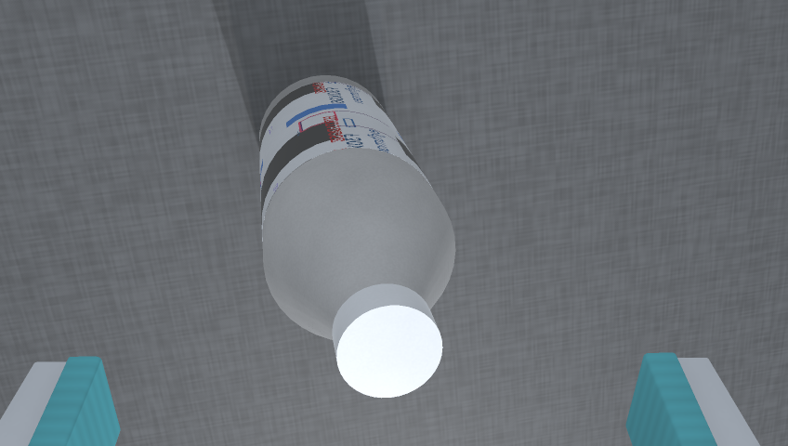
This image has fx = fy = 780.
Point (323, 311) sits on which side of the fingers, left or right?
Left, as far as I can tell.
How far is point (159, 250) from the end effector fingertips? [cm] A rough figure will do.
roughly 32 cm
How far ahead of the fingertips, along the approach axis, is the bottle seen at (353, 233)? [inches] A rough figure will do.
The bottle seen at (353, 233) is 4 in ahead.
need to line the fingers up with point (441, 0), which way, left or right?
Right!
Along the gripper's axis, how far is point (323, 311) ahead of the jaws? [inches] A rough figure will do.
4 in.
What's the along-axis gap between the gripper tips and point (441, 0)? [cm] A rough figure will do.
Close to 30 cm.
